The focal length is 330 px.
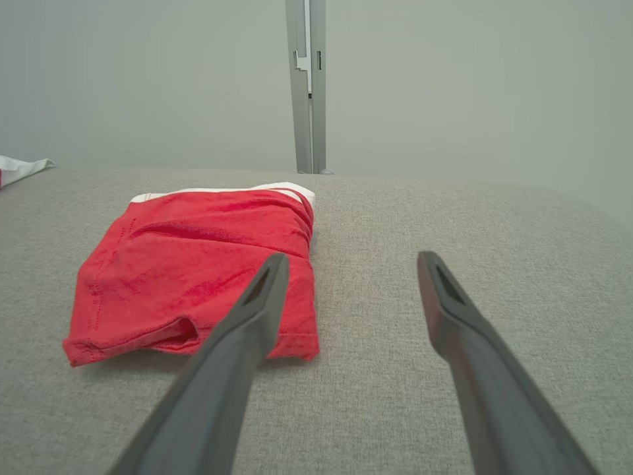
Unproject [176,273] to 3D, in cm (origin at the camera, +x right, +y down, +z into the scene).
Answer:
(-8.8, 2.3, 21.1)

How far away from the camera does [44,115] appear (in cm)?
82.2

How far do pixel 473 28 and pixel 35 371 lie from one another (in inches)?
31.87

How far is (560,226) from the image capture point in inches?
13.65

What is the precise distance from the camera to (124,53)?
0.72 m

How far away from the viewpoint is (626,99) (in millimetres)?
630

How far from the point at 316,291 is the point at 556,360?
0.571 feet

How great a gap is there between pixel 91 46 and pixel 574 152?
1.12 metres

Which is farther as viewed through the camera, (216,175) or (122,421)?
(216,175)

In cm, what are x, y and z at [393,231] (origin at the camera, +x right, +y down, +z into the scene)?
(8.0, -0.6, 32.9)

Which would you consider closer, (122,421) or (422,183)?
(122,421)

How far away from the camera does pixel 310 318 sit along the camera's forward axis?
206 millimetres

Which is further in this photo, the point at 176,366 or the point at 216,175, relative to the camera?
the point at 216,175

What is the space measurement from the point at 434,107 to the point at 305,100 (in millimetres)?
289

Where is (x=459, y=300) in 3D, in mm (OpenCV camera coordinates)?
(37, 17, 83)

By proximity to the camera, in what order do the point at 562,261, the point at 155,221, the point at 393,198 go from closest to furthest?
the point at 155,221, the point at 562,261, the point at 393,198

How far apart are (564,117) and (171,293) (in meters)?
0.85

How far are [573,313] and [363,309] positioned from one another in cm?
16.7

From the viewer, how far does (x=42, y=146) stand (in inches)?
34.27

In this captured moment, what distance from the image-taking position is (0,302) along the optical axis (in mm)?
258

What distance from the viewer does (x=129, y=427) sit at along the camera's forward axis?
7.23 inches

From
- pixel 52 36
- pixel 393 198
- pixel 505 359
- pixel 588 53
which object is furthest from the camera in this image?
pixel 52 36

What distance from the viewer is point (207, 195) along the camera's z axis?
0.27 m
